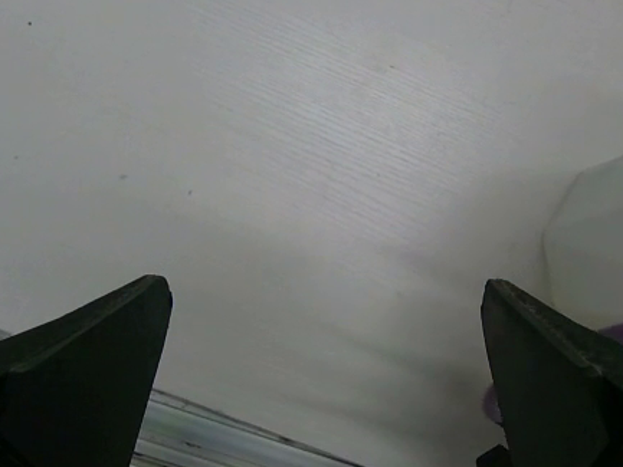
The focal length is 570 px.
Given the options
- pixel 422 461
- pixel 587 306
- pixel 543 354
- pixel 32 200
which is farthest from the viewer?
pixel 422 461

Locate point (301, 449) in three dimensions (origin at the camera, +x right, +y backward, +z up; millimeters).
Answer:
(-7, -430, -164)

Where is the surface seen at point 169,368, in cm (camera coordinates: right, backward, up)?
(-10.3, -42.0, -9.9)

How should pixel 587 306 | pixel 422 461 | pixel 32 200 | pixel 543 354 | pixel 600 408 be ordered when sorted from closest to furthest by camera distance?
pixel 600 408 → pixel 543 354 → pixel 587 306 → pixel 32 200 → pixel 422 461

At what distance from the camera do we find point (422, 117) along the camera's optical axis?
43.4 centimetres

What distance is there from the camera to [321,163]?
0.427 meters

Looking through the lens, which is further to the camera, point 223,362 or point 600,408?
point 223,362

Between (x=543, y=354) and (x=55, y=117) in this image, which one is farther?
(x=55, y=117)

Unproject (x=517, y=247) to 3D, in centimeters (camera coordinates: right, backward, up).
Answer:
(16.4, -44.2, -1.1)

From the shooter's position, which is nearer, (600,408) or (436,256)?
(600,408)

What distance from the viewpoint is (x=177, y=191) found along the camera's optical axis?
0.418 m

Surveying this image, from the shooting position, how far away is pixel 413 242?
0.435 metres

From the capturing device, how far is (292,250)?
426 mm

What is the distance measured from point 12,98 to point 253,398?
277 mm

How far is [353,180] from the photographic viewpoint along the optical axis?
430 mm

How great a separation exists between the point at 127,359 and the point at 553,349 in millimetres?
88

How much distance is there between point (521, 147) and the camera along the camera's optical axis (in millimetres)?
442

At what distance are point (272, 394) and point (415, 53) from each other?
0.926 ft

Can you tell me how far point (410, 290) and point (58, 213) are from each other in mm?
265

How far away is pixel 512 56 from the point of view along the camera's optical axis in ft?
1.442

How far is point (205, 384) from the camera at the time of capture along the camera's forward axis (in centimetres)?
42.2

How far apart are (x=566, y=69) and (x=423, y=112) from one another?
12.6cm

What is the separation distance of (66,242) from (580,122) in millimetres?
406
